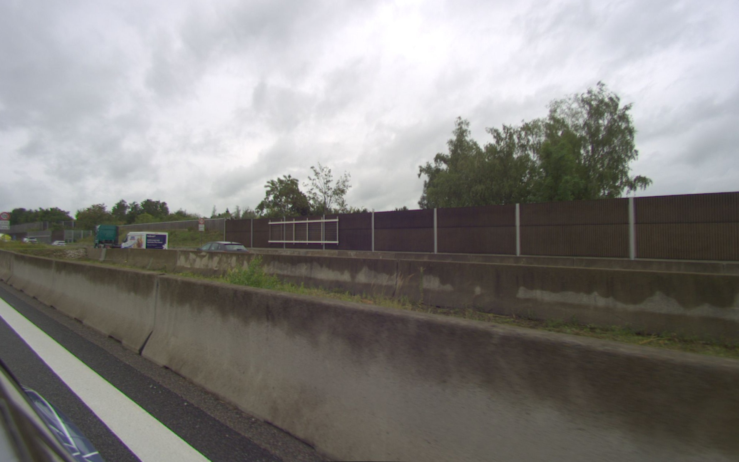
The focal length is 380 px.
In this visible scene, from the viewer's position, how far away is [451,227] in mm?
27430

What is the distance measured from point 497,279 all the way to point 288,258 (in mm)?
6593

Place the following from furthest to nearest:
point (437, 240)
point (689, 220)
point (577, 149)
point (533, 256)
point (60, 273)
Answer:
1. point (577, 149)
2. point (437, 240)
3. point (533, 256)
4. point (689, 220)
5. point (60, 273)

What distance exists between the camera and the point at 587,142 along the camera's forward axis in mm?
36130

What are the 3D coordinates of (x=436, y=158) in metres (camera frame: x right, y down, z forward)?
(7.90, -7.52, 41.84)

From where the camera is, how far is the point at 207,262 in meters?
15.1

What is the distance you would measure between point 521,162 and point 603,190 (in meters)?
7.82

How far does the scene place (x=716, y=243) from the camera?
18258 mm

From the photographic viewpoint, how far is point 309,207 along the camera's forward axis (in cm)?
5822

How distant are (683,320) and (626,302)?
2.40 feet

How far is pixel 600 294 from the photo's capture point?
6.42m

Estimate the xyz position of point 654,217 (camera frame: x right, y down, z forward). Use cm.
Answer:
(1506, -59, 1990)

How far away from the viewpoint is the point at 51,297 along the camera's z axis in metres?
8.54

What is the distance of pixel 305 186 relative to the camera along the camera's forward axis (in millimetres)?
58890

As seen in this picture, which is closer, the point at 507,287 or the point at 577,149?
the point at 507,287

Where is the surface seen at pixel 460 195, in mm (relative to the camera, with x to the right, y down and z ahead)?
(9309, -3193, 37153)

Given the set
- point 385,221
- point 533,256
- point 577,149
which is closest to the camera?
point 533,256

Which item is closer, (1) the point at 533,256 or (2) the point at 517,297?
(2) the point at 517,297

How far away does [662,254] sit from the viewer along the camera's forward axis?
1961 centimetres

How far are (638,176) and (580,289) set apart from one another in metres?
35.1

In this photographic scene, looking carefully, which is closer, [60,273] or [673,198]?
[60,273]

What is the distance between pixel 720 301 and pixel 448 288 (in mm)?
4294

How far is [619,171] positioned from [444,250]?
63.0 feet
